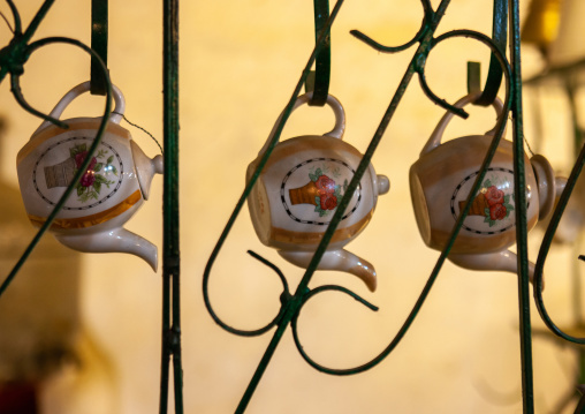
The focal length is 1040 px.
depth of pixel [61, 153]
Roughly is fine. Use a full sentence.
The distance from the camera to pixel [61, 153] comes out to 94 cm.
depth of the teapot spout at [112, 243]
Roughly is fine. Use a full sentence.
The distance from the camera to the teapot spout at [112, 243] comes out to 97 cm.
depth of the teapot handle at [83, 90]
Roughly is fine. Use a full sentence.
The distance from the camera to the teapot handle at [83, 90] comes out to 96 cm.
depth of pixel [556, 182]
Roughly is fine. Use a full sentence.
The distance from the camera to pixel [556, 182] comes out to 99 cm.
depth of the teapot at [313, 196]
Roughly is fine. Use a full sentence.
The distance from the camera to the teapot at [313, 196] comes out to 96 cm.
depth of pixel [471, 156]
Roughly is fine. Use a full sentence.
The distance from the camera to pixel [471, 156] comes out to 97 cm.
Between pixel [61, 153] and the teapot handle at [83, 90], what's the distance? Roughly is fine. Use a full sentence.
The straight-line distance between pixel [61, 153] and the teapot handle at [83, 90] is 6 cm.
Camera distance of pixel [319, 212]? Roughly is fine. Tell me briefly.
The depth of pixel [319, 212] is 96 cm.
